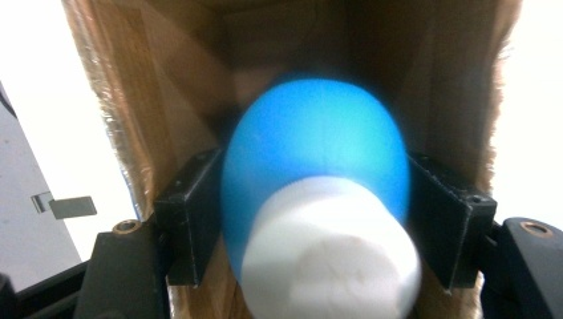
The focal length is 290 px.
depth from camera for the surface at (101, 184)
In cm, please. Approximately 27.7 centimeters
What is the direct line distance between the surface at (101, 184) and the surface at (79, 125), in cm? Approximately 5.8 centimeters
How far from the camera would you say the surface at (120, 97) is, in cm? Approximately 7.4 centimeters
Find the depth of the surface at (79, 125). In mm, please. Approximately 257 millimeters
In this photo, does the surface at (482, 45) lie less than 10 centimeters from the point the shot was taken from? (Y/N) Y
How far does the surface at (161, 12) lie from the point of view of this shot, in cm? Approximately 10.2 centimeters
